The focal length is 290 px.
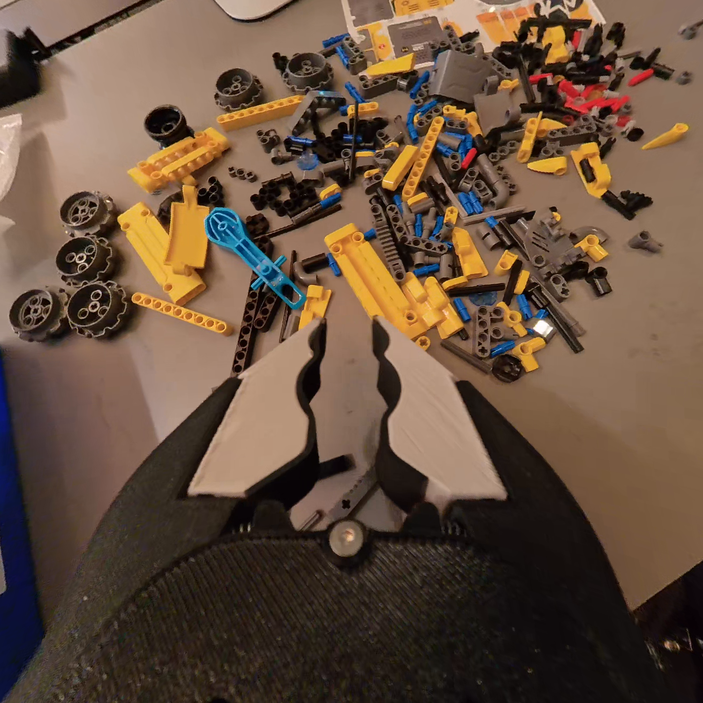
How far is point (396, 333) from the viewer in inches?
4.75

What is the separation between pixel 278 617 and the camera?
0.141ft

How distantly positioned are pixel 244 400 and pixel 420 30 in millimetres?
335

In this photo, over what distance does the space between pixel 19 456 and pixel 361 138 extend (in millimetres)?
306

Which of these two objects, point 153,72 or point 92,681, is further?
point 153,72

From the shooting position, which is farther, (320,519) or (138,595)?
(320,519)

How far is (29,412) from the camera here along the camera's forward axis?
7.43 inches

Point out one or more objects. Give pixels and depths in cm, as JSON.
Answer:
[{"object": "printed sticker sheet", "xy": [418, 34], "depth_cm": 24.4}, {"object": "long yellow studded plastic panel", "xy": [384, 281], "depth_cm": 18.2}, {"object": "grey toothed plastic beam", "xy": [354, 494], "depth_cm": 15.3}]

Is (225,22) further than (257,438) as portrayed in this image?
Yes

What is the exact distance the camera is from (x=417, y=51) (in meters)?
0.239

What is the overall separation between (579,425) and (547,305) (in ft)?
0.223

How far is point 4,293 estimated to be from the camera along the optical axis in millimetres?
215

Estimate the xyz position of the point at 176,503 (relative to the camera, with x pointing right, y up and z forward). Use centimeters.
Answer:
(-3.6, -3.1, 6.1)

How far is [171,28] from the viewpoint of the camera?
0.277 m

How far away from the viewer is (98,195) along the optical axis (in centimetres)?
21.6

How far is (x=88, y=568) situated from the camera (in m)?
0.051

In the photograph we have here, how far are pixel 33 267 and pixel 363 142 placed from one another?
260 millimetres

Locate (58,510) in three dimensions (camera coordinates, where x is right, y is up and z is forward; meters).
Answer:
(-0.170, -0.092, 0.171)
